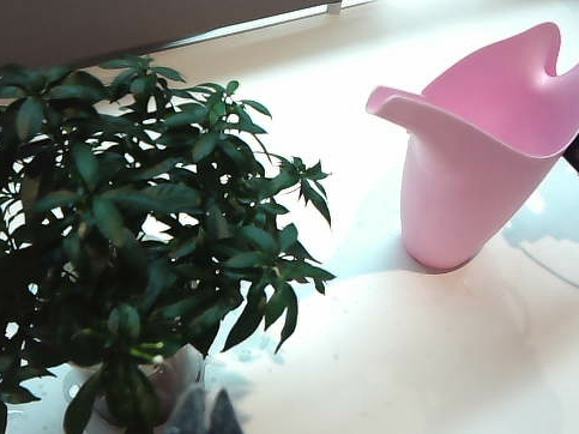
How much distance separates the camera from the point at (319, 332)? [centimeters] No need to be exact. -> 53 centimeters
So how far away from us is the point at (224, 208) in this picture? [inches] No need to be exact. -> 11 inches
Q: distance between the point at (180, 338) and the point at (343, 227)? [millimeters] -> 402 millimeters
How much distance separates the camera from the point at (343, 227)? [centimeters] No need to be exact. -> 61 centimeters
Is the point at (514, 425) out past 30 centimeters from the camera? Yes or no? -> yes
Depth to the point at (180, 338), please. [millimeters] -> 229 millimeters
